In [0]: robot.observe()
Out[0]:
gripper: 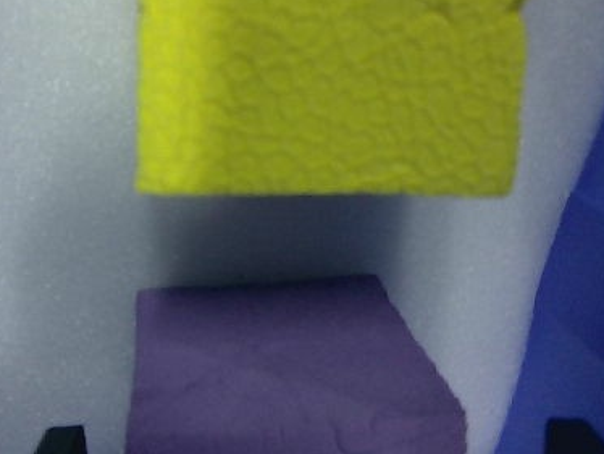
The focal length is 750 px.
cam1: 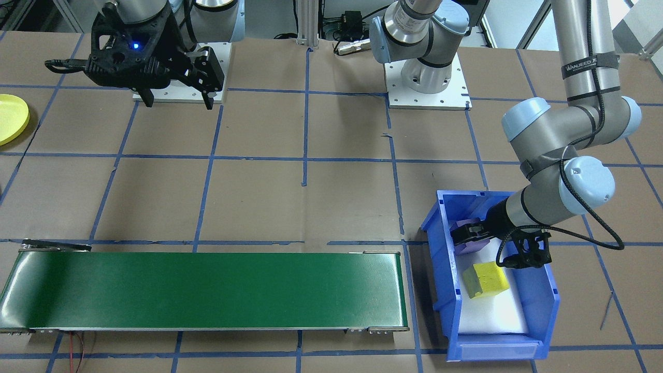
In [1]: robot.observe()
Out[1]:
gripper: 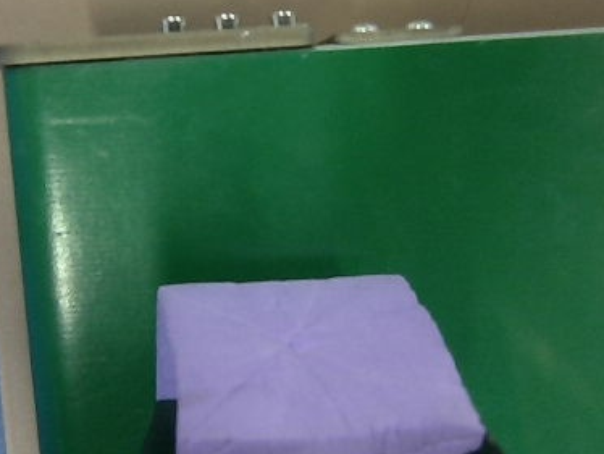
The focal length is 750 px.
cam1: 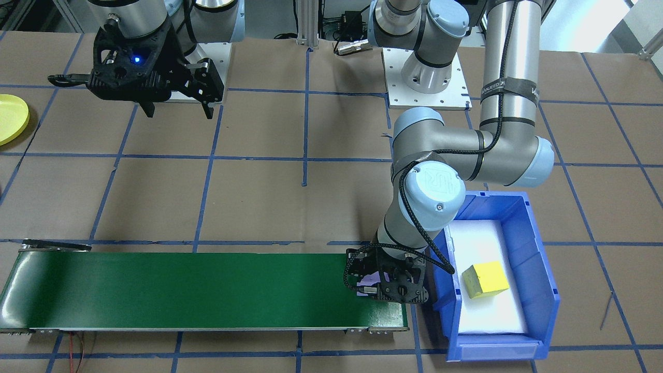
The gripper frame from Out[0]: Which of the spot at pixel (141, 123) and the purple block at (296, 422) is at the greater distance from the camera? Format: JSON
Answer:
{"result": "purple block at (296, 422)"}
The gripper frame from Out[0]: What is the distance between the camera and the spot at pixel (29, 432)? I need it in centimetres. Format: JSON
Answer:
{"result_cm": 18.1}
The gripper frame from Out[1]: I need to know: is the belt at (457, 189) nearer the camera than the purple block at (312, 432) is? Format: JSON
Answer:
{"result": false}
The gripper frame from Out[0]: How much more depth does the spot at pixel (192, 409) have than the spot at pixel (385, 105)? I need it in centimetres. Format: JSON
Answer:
{"result_cm": 2.2}
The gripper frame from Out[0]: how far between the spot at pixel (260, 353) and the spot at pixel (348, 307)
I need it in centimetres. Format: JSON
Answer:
{"result_cm": 2.9}
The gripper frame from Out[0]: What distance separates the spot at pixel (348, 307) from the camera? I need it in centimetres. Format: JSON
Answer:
{"result_cm": 16.8}
